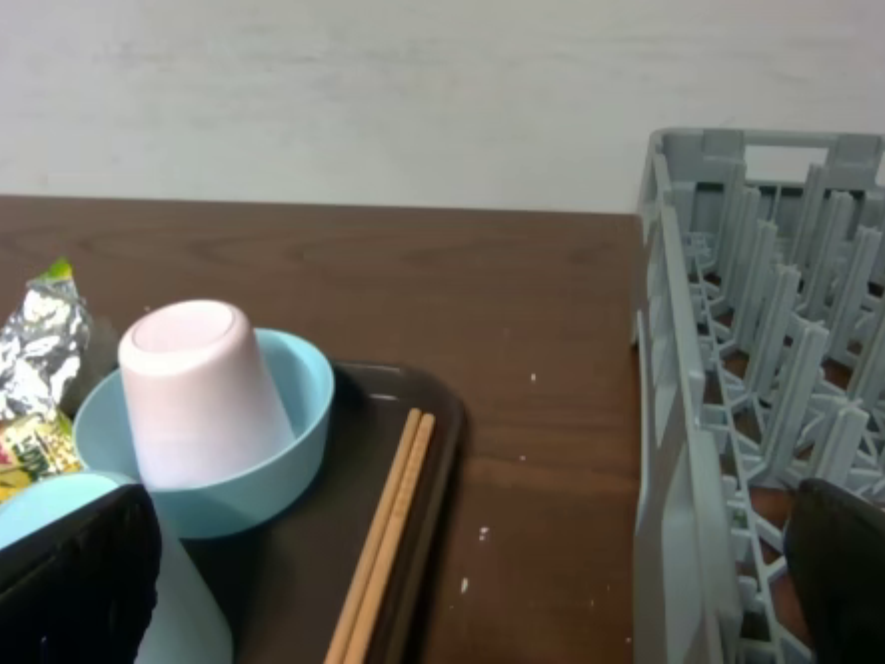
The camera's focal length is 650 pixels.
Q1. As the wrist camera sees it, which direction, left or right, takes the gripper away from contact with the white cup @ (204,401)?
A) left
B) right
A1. B) right

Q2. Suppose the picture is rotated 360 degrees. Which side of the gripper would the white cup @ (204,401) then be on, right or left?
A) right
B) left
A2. B) left

